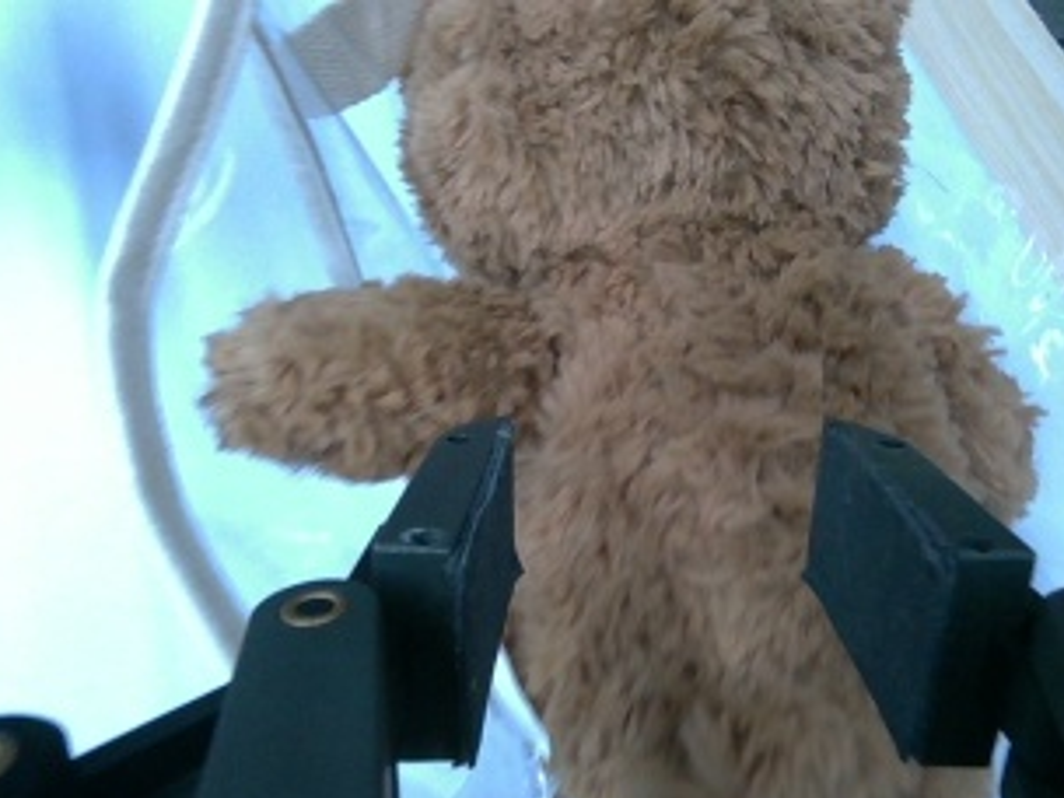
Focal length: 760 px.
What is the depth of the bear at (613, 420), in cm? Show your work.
Actual span ≈ 18.2 cm
Edges: (218, 420), (1034, 420)
Span in the image = 1034 - 218 = 816 px
Distance from the camera = focal length · actual span / span in the image = 760 · 18.2 / 816 = 17.0 cm
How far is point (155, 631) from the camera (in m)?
0.313
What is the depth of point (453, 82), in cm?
17.7
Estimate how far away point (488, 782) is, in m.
0.291
